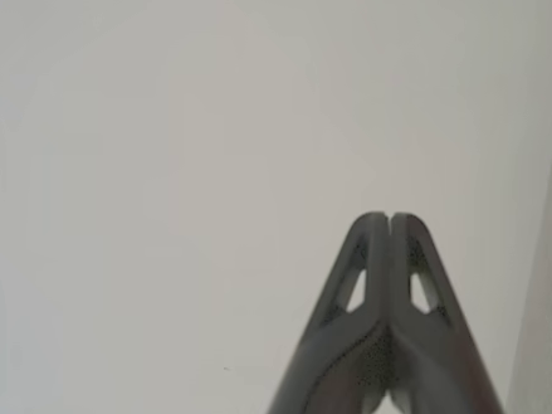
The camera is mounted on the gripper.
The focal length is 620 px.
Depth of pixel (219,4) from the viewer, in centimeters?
59.1
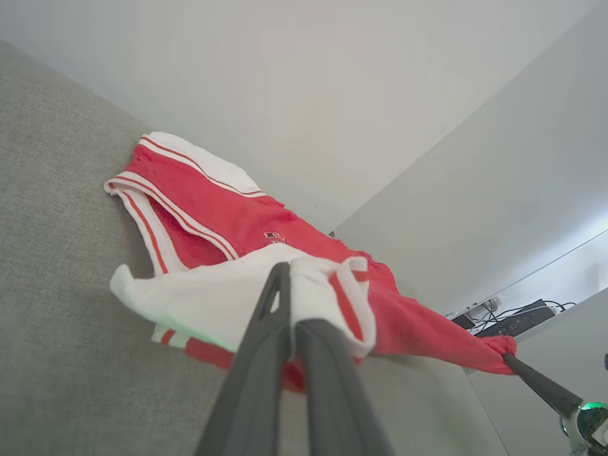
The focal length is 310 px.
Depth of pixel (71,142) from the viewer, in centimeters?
23.0
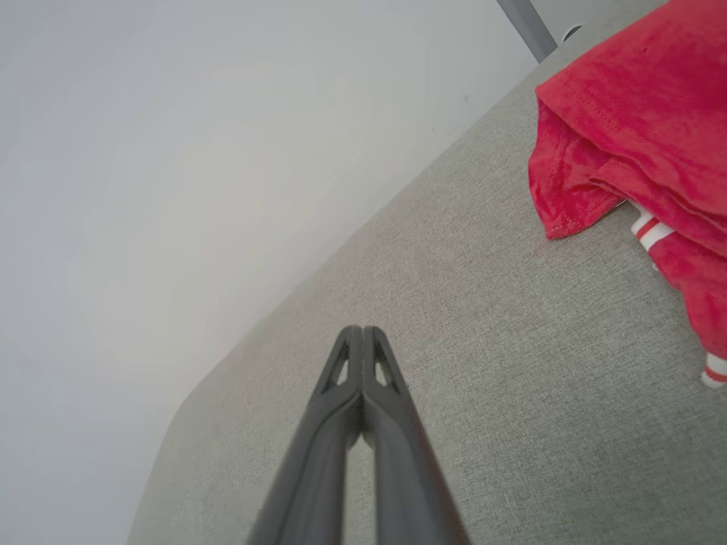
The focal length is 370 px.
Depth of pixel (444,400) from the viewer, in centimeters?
22.3
